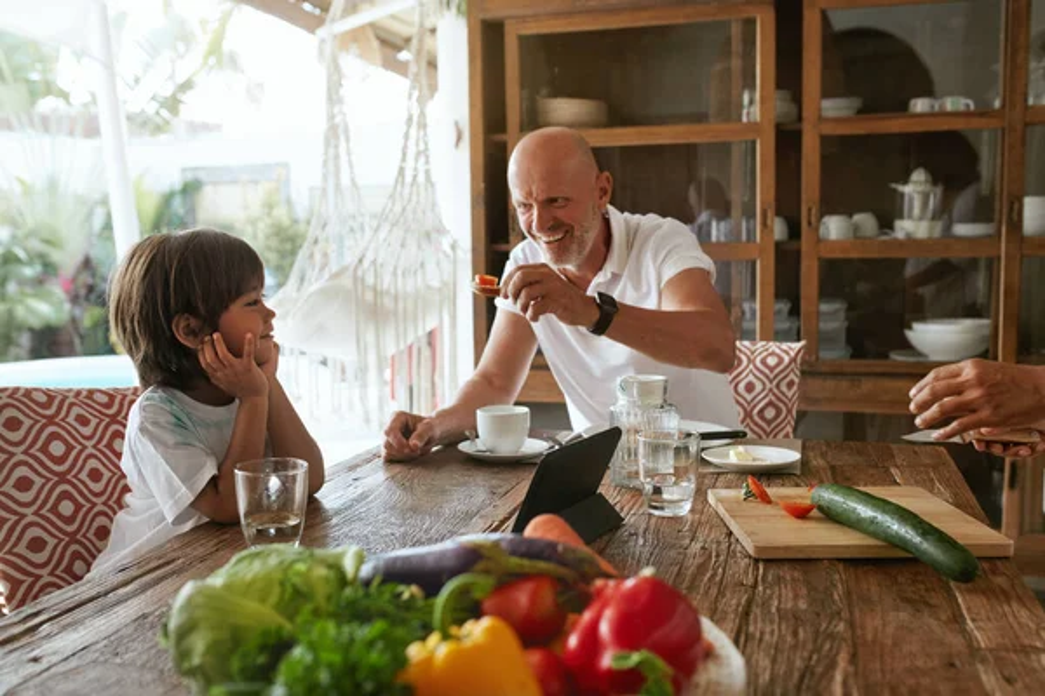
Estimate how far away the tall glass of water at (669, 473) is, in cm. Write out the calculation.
Edge pixels: (669, 430), (669, 517)
Actual size ≈ 12.5 cm
Size in the image = 517 − 430 = 87 px
Focal length ≈ 960 px
Depth = focal length × actual size / size in the image = 960 × 12.5 / 87 = 137.9 cm
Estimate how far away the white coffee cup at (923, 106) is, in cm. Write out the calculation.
Edge pixels: (907, 105), (939, 105)
Actual size ≈ 10.4 cm
Size in the image = 939 − 907 = 32 px
Depth = focal length × actual size / size in the image = 960 × 10.4 / 32 = 312.0 cm
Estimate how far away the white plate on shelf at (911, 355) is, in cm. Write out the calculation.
Edge pixels: (888, 357), (927, 357)
Actual size ≈ 12.8 cm
Size in the image = 927 − 888 = 39 px
Depth = focal length × actual size / size in the image = 960 × 12.8 / 39 = 315.1 cm
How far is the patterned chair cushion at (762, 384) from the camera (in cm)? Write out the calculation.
Edge pixels: (765, 340), (765, 440)
Actual size ≈ 26.2 cm
Size in the image = 440 − 340 = 100 px
Depth = focal length × actual size / size in the image = 960 × 26.2 / 100 = 251.5 cm
